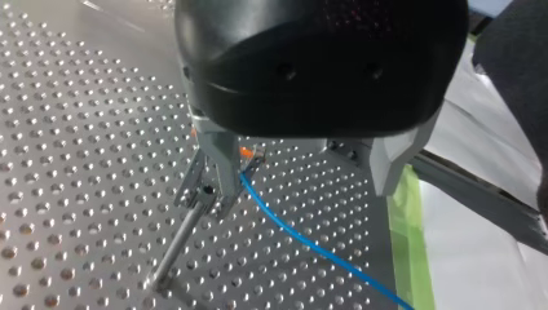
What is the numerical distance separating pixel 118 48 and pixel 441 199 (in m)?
0.444

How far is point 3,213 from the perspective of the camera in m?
0.283

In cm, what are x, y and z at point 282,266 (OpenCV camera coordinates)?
(0.4, 9.1, 36.0)

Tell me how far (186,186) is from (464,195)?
498 millimetres

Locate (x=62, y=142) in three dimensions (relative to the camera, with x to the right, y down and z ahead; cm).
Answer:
(-18.5, -2.1, 33.8)

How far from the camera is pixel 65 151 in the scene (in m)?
0.334

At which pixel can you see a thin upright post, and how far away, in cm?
(177, 248), 26.4 cm

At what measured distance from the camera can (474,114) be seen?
790mm

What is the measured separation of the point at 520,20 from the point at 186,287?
100.5 centimetres

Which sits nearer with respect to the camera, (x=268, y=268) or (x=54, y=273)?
(x=54, y=273)

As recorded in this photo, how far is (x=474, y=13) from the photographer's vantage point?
1196mm

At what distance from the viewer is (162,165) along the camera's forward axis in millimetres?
370

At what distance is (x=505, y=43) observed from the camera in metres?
0.964

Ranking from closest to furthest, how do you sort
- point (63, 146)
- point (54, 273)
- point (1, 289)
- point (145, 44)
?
point (1, 289) < point (54, 273) < point (63, 146) < point (145, 44)

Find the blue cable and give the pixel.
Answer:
(304, 239)

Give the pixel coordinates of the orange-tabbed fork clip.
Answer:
[247,154]

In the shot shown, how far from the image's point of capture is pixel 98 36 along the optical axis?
0.436 meters

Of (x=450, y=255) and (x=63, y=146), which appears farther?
(x=450, y=255)

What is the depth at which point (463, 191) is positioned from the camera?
59.5 cm

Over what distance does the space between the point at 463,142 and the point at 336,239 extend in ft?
1.292
